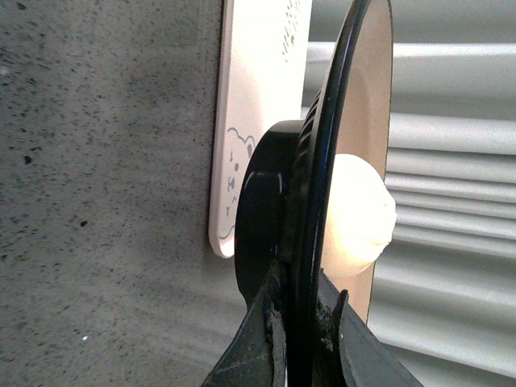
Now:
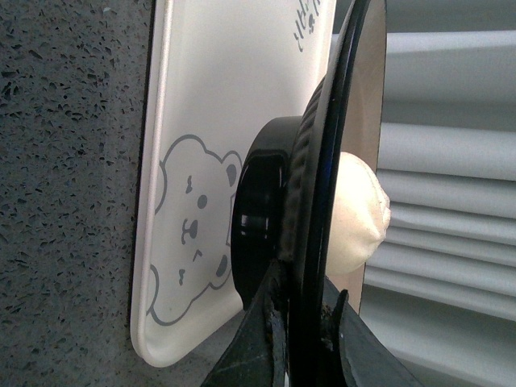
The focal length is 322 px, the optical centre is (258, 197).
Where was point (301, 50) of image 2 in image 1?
[287, 61]
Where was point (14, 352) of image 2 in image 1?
[174, 230]
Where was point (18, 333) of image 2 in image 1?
[175, 222]
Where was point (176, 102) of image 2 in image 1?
[226, 110]
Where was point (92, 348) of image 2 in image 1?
[194, 239]
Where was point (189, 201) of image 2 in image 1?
[231, 166]
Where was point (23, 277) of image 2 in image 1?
[177, 196]
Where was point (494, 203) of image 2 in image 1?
[421, 166]
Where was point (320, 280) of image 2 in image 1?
on the gripper
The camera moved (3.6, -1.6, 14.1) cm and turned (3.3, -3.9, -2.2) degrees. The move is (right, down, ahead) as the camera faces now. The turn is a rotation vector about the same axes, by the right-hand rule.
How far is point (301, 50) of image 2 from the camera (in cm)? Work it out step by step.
Match in image 1: (287, 61)
Lens distortion: small
Corrected for the turn = (287, 61) rotated by (-3.3, 3.9, 2.2) degrees = (313, 83)
Disparity in y = 83 - 50 = 33 px
Pixels from centre = 83 - 197 = -114 px
Depth = (focal length * move down - pixels from centre * move ahead) / disparity = (322 * (-1.6) - (-114) * 14.1) / 33 = (-515.2 - (-1607.4)) / 33 = 1092.2 / 33 = 33.1 cm
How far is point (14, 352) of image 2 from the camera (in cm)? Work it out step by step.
Match in image 1: (174, 230)
Lens distortion: small
Corrected for the turn = (174, 230) rotated by (-3.3, 3.9, 2.2) degrees = (195, 245)
Disparity in x = 195 - 14 = 181 px
Pixels from centre = 195 - 258 = -63 px
Depth = (focal length * move right - pixels from centre * move ahead) / disparity = (322 * 3.6 - (-63) * 14.1) / 181 = (1159.2 - (-888.3)) / 181 = 2047.5 / 181 = 11.3 cm
